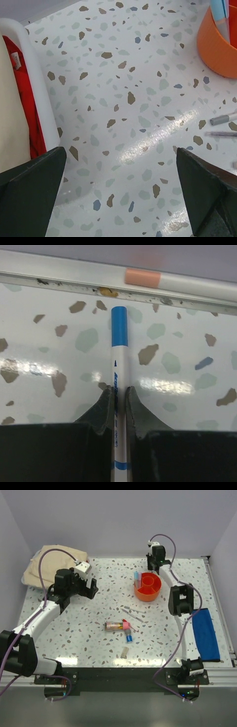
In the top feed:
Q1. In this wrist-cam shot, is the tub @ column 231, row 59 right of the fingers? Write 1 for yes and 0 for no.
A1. 1

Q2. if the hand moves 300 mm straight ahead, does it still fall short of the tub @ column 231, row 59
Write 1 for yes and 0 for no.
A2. 0

